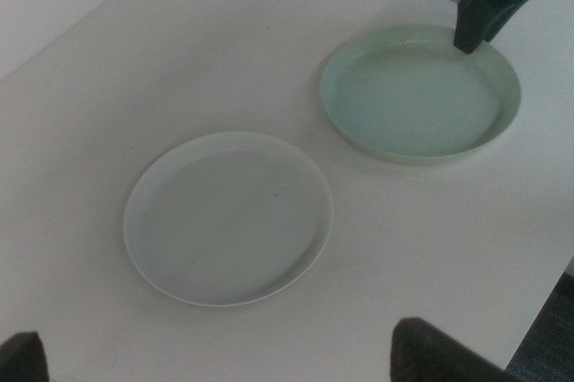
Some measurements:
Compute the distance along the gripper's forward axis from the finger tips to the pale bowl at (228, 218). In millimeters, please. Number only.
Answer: 393
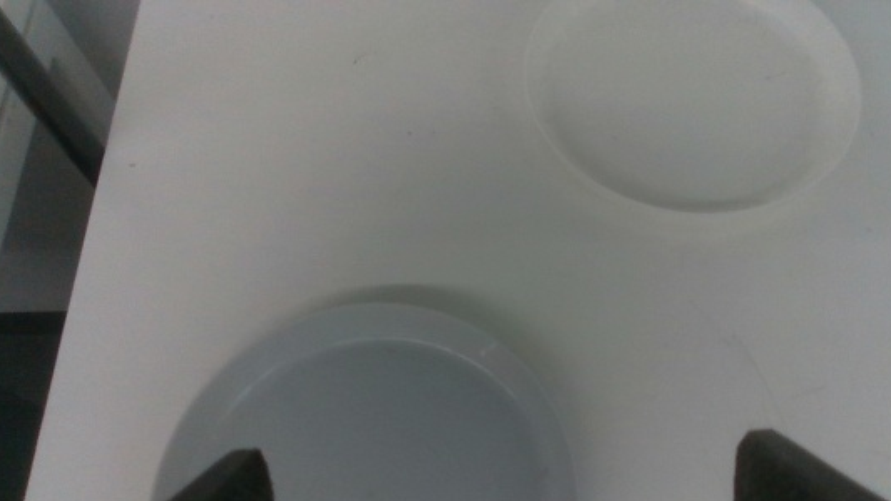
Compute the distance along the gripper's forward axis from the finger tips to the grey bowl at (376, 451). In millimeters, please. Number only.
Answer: 204
